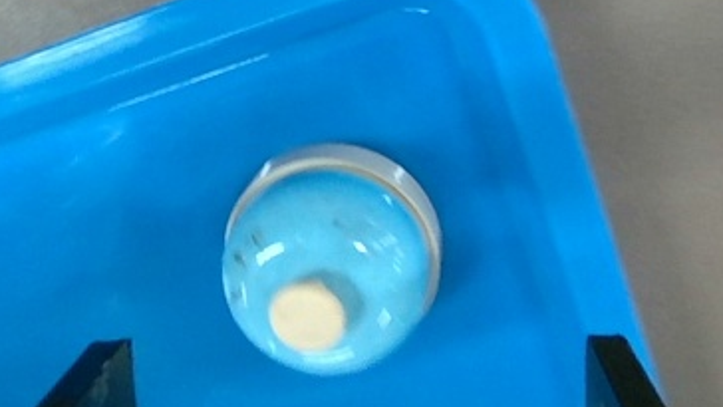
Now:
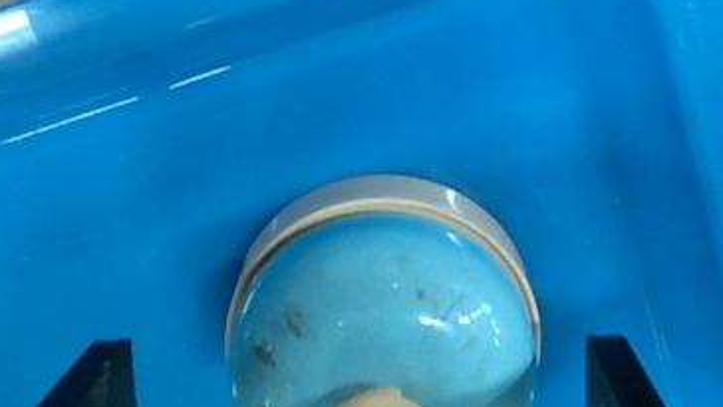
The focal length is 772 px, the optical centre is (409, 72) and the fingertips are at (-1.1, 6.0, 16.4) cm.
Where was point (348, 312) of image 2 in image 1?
[289, 233]
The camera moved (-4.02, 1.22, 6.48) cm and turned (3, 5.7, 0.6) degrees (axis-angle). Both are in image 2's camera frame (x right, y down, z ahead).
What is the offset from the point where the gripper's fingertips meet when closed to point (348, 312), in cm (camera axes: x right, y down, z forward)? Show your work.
In image 1: (289, 233)
Lens distortion: small
Corrected for the turn = (289, 233) rotated by (-3, -5.7, -0.6) degrees = (209, 281)
Disparity in x = 209 − 348 = -139 px
Pixels from centre = 209 − 409 = -200 px
Depth = (focal length × move right − pixels from centre × move ahead) ÷ disparity = (772 × (-4.02) − (-200) × 6.48) ÷ (-139) = (-3103.44 − (-1296)) ÷ (-139) = -1807.44 ÷ (-139) = 13.0 cm
Right of the camera = (x − centre x) × depth ÷ focal length = (348 − 409) × 13.0 ÷ 772 = -1.0 cm
Down from the camera = (y − centre y) × depth ÷ focal length = (312 − 72) × 13.0 ÷ 772 = 4.0 cm
From the fingertips = (right, down, depth) − fingertips = (-1.0, 4.0, 13.0) − (-1.1, 6.0, 16.4) = (0.1, -2.0, -3.4) cm
Between the fingers? no
